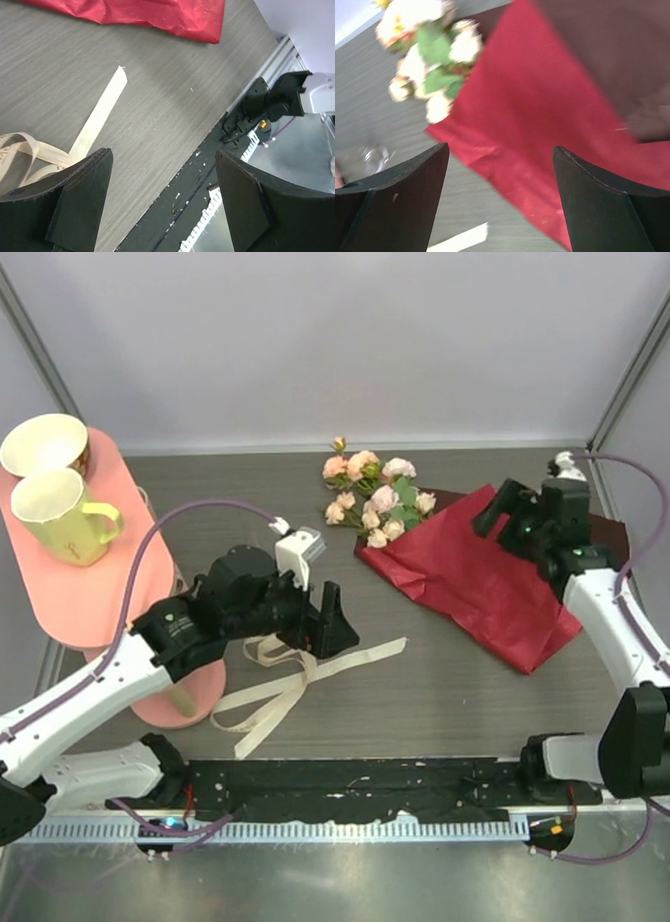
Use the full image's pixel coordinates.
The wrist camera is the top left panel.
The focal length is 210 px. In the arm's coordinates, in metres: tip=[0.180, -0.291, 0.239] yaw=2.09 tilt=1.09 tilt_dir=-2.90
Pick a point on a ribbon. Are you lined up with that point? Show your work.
Ribbon: pixel (99, 113)
Going straight down, the gripper lands at: (103, 154)
Error right in the image ≈ -0.009 m
Error up in the image ≈ 0.069 m
Image right, in the arm's axes = (cos(yaw), sin(yaw)) = (cos(2.09), sin(2.09)) = (-0.496, 0.868)
Image up, in the arm's axes = (-sin(yaw), cos(yaw)) = (-0.868, -0.496)
Move = error right · image right + error up · image up = -0.009 · (-0.496, 0.868) + 0.069 · (-0.868, -0.496) = (-0.055, -0.042) m
Goal = tip + move = (0.180, -0.291) + (-0.055, -0.042) = (0.125, -0.333) m
Distance to move = √((-0.055)² + (-0.042)²) = 0.069 m
Lined up (within 0.02 m)? 0.069 ≥ 0.02, so no
